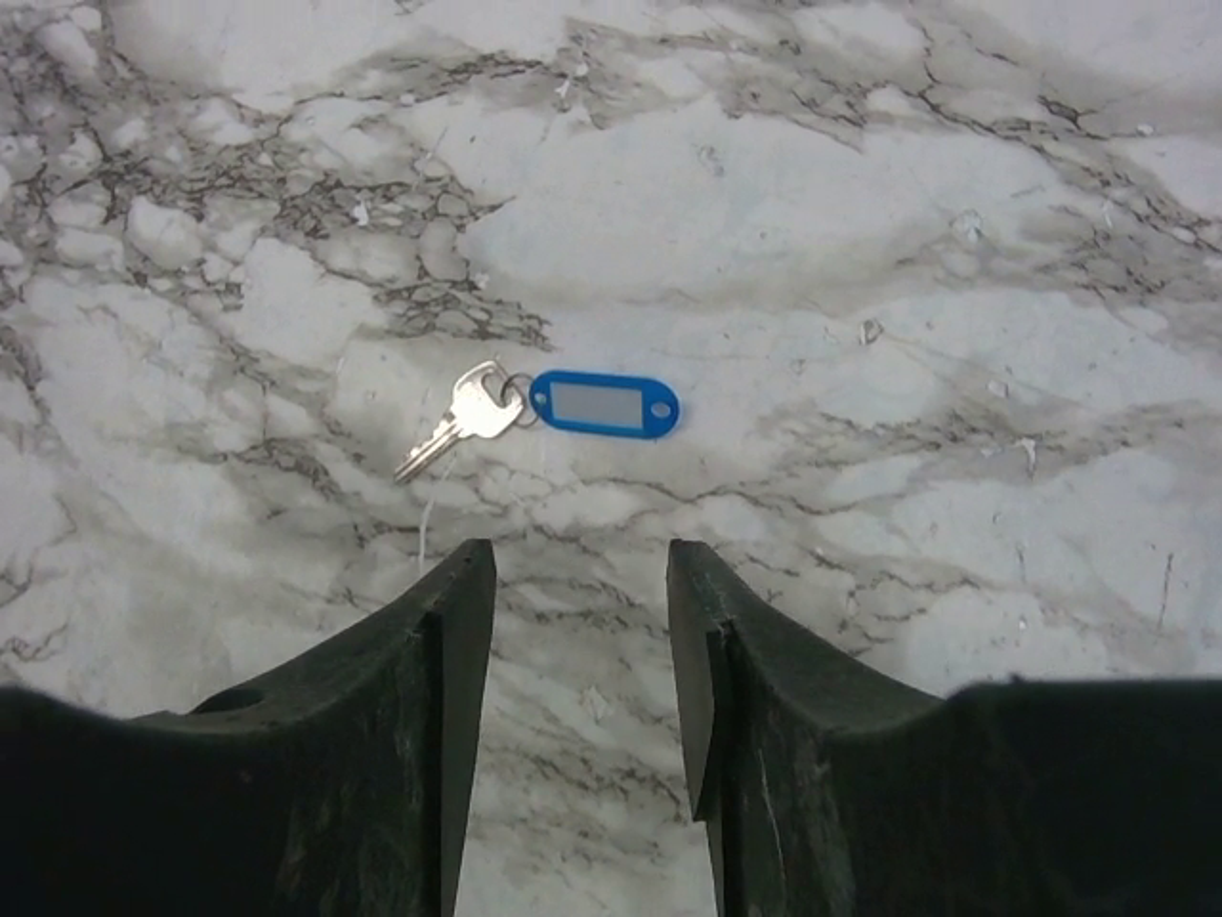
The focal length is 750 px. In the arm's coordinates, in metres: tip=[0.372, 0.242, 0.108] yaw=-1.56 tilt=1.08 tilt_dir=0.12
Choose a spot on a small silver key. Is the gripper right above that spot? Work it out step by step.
Small silver key: at (472, 415)
Spot straight below the gripper: (643, 574)
Gap right in the picture ~ -0.057 m
Gap up in the picture ~ 0.054 m
Picture right, in the arm's axes = (cos(yaw), sin(yaw)) = (cos(-1.56), sin(-1.56)) = (0.011, -1.000)
Picture up, in the arm's axes = (-sin(yaw), cos(yaw)) = (1.000, 0.011)
Move = gap right * picture right + gap up * picture up = -0.057 * (0.011, -1.000) + 0.054 * (1.000, 0.011) = (0.053, 0.058) m
New position = tip + move = (0.372, 0.242) + (0.053, 0.058) = (0.425, 0.300) m
Length of the move = sqrt(0.053**2 + 0.058**2) = 0.079 m
Lined up (within 0.02 m)? 0.079 >= 0.02, so no
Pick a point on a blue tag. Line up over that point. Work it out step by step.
Blue tag: at (583, 402)
Spot straight below the gripper: (643, 574)
Gap right in the picture ~ -0.018 m
Gap up in the picture ~ 0.054 m
Picture right, in the arm's axes = (cos(yaw), sin(yaw)) = (cos(-1.56), sin(-1.56)) = (0.011, -1.000)
Picture up, in the arm's axes = (-sin(yaw), cos(yaw)) = (1.000, 0.011)
Move = gap right * picture right + gap up * picture up = -0.018 * (0.011, -1.000) + 0.054 * (1.000, 0.011) = (0.054, 0.019) m
New position = tip + move = (0.372, 0.242) + (0.054, 0.019) = (0.426, 0.261) m
Length of the move = sqrt(0.054**2 + 0.019**2) = 0.057 m
Lined up before the move (within 0.02 m)? 0.057 >= 0.02, so no
